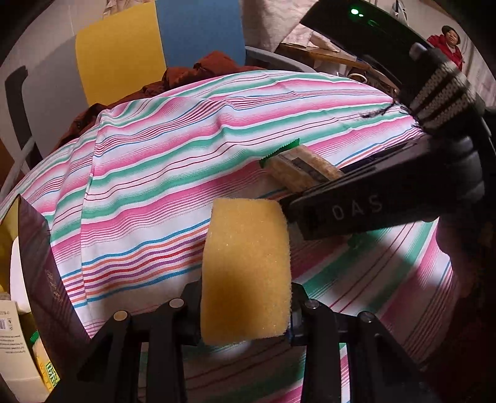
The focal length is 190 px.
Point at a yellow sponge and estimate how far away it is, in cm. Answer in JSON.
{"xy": [244, 270], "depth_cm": 7.0}
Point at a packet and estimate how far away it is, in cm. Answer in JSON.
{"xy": [303, 167], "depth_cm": 15.3}
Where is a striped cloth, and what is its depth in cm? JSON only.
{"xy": [155, 173], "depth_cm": 17.5}
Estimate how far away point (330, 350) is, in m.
0.048
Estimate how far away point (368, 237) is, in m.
0.138
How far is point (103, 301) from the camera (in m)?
0.102
